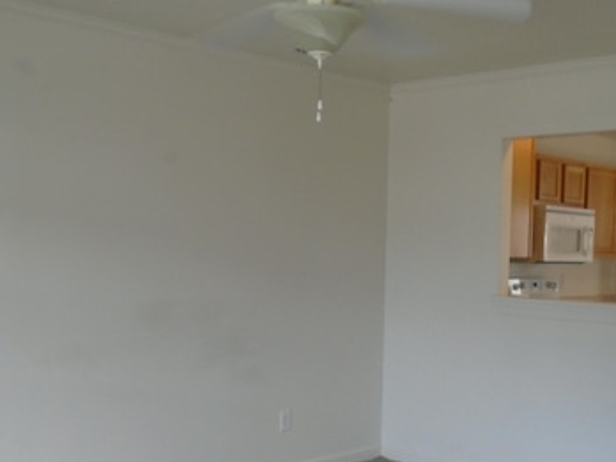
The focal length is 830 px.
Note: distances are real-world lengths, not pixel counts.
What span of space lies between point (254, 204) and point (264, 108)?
1.78ft

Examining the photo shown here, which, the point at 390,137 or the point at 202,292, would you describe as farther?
the point at 390,137

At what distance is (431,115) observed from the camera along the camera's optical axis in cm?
522

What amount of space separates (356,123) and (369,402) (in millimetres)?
1792

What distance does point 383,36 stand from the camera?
292cm

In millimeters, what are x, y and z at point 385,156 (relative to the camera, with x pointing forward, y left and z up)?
(5406, -503, 480)

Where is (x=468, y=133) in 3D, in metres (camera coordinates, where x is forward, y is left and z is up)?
(5.03, -0.97, 0.59)

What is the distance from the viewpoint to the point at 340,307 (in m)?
5.12

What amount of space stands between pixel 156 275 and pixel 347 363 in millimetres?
1526

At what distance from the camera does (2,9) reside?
12.1ft

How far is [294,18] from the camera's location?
2.54 m

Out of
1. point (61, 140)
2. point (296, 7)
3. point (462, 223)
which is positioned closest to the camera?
point (296, 7)

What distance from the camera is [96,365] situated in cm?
396

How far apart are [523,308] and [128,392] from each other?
224cm

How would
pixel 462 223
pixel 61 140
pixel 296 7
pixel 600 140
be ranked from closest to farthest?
pixel 296 7, pixel 61 140, pixel 462 223, pixel 600 140

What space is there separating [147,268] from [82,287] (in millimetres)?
365

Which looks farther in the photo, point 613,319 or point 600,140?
point 600,140

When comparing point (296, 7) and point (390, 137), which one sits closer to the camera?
point (296, 7)

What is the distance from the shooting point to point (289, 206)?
4.83m

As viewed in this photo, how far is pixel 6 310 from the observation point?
12.1ft

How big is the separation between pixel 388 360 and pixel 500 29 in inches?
93.5

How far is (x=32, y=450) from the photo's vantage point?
3.74m

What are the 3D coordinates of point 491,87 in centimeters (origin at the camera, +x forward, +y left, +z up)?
(491, -108, 84)
